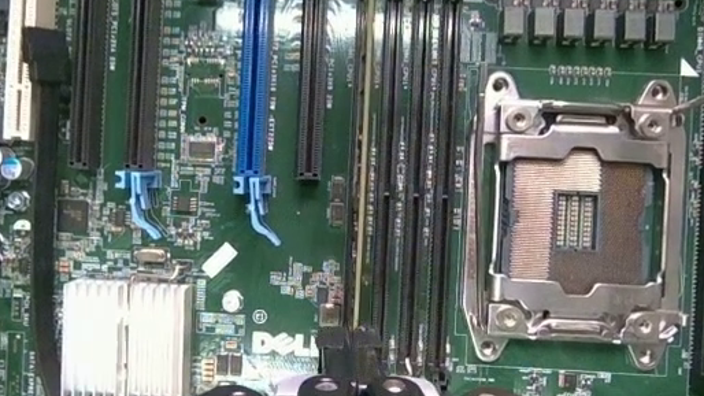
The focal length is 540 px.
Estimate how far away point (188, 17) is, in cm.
19.9
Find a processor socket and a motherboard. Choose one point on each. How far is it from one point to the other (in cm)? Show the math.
Processor socket: pixel (575, 207), depth ≈ 19.1 cm
Motherboard: pixel (377, 77), depth ≈ 19.5 cm
Difference across the image ≈ 8.4 cm
Depth difference = 19.5 - 19.1 = 0.4 cm
Total distance = sqrt(difference across the image^2 + depth difference^2) = sqrt(8.4^2 + 0.4^2) = 8.4 cm
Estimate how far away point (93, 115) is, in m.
0.193
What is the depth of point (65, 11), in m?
0.201
